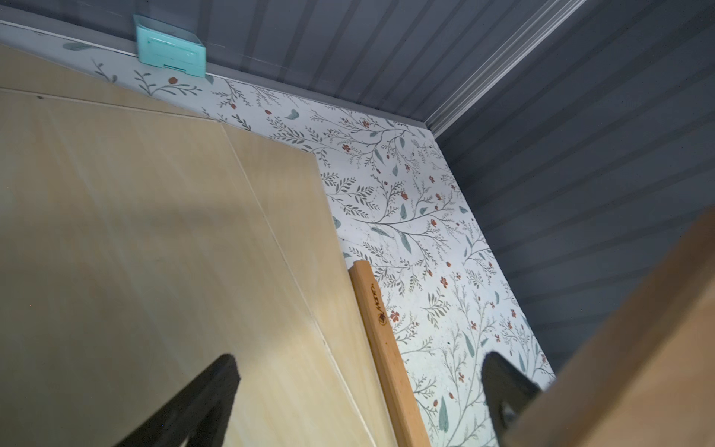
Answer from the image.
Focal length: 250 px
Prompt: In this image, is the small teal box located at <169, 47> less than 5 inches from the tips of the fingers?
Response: no

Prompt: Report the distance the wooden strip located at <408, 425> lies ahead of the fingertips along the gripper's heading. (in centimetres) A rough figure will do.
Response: approximately 4 centimetres

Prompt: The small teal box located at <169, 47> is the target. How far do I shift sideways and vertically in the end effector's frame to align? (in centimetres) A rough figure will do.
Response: 19 centimetres to the left and 12 centimetres up

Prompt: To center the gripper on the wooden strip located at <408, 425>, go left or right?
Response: right

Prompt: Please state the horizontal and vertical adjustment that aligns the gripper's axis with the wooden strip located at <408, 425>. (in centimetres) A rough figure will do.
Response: 4 centimetres to the right and 13 centimetres down

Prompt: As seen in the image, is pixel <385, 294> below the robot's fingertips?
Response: no

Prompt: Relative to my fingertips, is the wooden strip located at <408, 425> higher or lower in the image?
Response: lower

